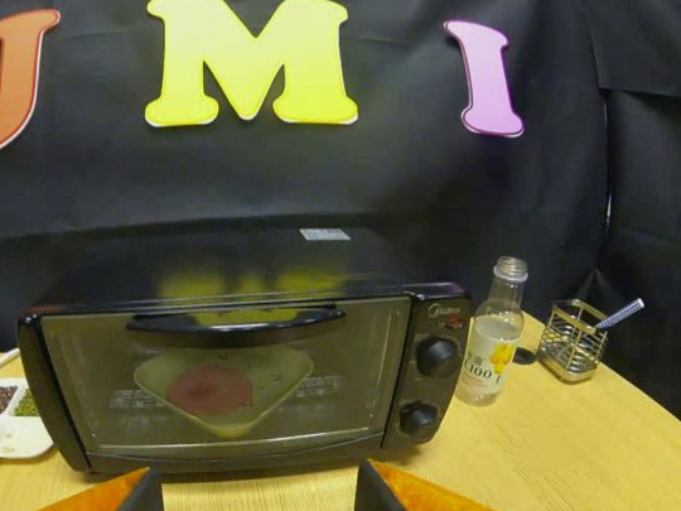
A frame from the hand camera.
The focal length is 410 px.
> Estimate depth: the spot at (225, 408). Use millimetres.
It's 254 mm away.
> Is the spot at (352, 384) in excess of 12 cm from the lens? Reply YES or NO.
YES
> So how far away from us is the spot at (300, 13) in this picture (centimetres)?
Approximately 53.1 cm.
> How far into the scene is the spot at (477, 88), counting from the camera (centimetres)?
About 65.4 cm.
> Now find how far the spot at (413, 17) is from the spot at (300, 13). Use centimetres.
I get 20.6 cm.
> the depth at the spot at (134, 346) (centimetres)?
About 22.0 cm.
